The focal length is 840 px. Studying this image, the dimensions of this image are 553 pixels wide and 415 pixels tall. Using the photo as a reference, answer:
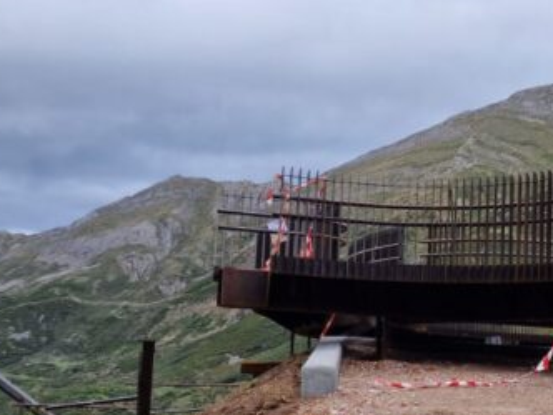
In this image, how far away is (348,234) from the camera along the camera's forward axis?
1486 cm

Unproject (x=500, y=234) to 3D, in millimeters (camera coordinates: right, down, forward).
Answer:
(3630, 431, 13209)

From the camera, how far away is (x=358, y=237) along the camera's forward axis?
57.5 ft

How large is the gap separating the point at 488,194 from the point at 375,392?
16.3 feet

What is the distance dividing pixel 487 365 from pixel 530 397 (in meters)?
4.43

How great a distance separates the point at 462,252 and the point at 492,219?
1089mm

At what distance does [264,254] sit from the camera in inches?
553

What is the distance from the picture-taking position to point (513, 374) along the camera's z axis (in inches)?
465

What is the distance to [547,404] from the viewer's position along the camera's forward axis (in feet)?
27.8

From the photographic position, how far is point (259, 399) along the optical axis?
30.8ft

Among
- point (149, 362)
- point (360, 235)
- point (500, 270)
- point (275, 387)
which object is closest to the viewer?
point (275, 387)

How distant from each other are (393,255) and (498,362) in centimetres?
361

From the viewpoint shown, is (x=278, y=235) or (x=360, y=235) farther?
(x=360, y=235)

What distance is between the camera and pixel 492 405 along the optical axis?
27.4 ft

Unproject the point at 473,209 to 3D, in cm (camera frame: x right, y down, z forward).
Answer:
(319, 3, 1322)

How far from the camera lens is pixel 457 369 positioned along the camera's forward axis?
1238cm

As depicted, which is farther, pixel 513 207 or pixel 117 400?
pixel 117 400

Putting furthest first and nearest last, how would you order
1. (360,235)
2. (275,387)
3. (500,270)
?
(360,235), (500,270), (275,387)

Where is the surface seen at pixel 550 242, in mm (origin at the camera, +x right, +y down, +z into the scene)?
(4084, 519, 12085)

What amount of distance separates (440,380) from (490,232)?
3424mm

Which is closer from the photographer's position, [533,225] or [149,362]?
[533,225]

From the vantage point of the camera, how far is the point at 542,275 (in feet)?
38.0

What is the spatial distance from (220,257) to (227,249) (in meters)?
0.34
